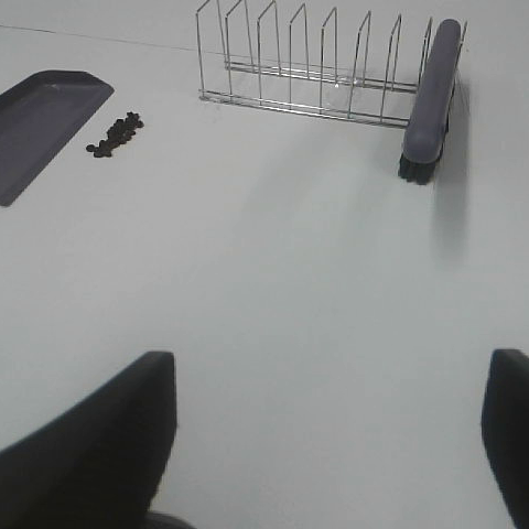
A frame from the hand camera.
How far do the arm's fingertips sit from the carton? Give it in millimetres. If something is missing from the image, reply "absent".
absent

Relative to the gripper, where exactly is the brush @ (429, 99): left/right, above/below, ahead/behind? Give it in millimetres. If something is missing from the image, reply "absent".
Go 100 millimeters to the right, 16 millimeters up and 421 millimeters forward.

